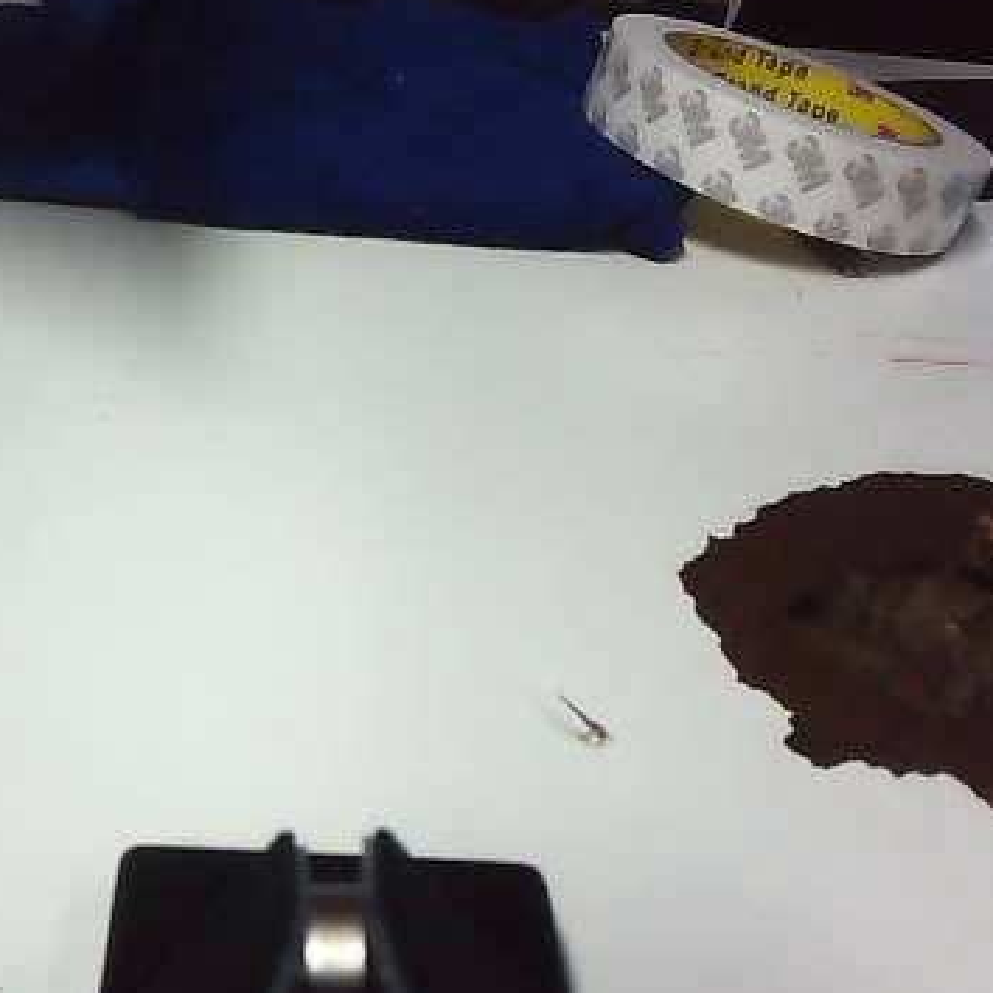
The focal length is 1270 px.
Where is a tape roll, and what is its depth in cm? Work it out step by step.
Location: (764, 130)
Edge pixels: (600, 62), (966, 212)
Span in pixels = sqrt((966 - 600)^2 + (212 - 62)^2) = 396 px
Physical span: about 11.1 cm
Depth = focal length * physical span / span in pixels = 1270 * 11.1 / 396 = 35.6 cm
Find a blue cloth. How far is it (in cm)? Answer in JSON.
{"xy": [211, 96], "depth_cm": 36.5}
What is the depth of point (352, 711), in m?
0.209
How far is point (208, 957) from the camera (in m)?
0.086
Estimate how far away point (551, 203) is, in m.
0.351
